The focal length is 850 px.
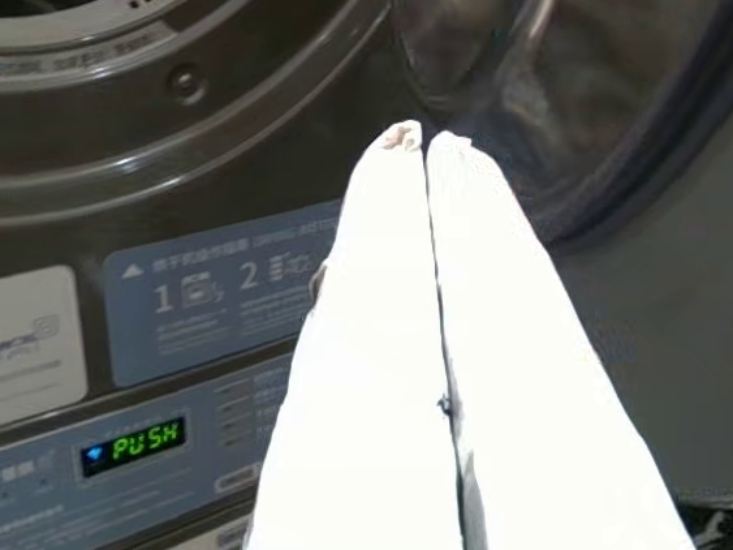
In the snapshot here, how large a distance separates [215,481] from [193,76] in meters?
0.287

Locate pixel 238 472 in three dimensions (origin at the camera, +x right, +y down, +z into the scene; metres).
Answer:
(-0.093, 0.140, 0.620)

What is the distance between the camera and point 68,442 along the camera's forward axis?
0.525m

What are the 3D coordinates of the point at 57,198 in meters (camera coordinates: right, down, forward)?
(-0.170, -0.042, 0.462)

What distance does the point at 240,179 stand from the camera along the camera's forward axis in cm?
51.6

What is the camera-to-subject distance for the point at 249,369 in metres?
0.585

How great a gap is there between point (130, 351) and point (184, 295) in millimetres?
47

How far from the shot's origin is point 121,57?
47.0 cm

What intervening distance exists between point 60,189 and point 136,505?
231 mm

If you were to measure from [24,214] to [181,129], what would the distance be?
10.3cm

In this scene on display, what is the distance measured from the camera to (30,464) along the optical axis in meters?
0.517

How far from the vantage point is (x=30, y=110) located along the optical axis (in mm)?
450

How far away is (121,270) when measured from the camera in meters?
0.494

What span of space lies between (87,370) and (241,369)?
10.8 cm

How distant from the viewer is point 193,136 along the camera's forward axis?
0.501 m

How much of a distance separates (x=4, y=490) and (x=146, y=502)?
0.099 metres

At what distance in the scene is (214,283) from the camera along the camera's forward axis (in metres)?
0.537

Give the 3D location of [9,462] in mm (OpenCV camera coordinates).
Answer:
(-212, 110, 508)

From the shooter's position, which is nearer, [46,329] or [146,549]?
[46,329]
